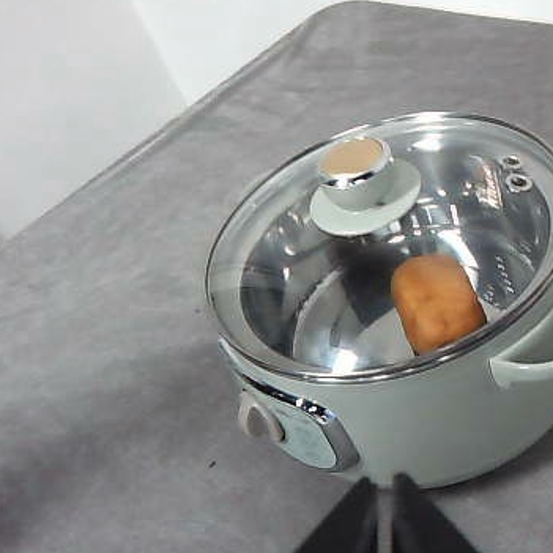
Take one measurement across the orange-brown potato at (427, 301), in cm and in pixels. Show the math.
Real span ≈ 5.0 cm
Edges: (399, 315), (469, 283)
Apparent span = √((469 - 399)² + (315 - 283)²) = 77 px
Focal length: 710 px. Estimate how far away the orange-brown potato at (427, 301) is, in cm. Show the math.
Depth = focal length · real span / apparent span = 710 · 5.0 / 77 = 46.1 cm
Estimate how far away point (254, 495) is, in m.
0.51
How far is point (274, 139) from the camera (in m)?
0.83
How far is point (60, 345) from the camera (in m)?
0.68
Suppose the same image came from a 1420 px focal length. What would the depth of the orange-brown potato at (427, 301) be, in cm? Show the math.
Depth = focal length · real span / apparent span = 1420 · 5.0 / 77 = 92.2 cm
